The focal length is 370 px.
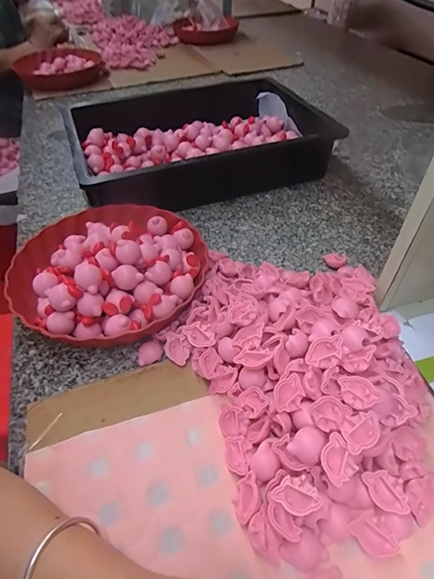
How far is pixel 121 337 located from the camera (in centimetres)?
39.7

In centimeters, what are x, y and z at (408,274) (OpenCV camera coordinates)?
(21.0, -1.7, 40.7)

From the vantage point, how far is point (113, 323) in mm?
401

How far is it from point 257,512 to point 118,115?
2.321 feet

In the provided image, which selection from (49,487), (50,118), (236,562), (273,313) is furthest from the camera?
(50,118)

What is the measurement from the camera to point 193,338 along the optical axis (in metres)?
0.40

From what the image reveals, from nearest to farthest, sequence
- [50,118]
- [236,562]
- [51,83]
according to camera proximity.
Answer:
1. [236,562]
2. [50,118]
3. [51,83]

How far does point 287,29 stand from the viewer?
137.6 cm

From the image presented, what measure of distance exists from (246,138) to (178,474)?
59.0 cm

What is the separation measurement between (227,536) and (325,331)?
19.3 centimetres

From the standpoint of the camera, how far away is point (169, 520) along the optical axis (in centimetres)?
30.3

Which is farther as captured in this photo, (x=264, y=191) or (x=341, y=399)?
(x=264, y=191)

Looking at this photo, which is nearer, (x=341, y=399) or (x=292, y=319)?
(x=341, y=399)

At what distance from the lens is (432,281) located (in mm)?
433

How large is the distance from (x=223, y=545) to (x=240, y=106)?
0.81 metres

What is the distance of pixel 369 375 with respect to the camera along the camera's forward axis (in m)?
0.33

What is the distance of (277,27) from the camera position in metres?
1.34

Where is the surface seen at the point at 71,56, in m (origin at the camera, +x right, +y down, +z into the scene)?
(-0.387, -0.619, 0.989)

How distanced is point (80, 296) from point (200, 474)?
0.711ft

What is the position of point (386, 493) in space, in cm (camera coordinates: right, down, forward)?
(13.8, 16.5, 30.3)

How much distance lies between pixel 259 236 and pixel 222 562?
16.34 inches

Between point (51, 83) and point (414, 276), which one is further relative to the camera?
point (51, 83)

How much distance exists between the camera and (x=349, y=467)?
294mm
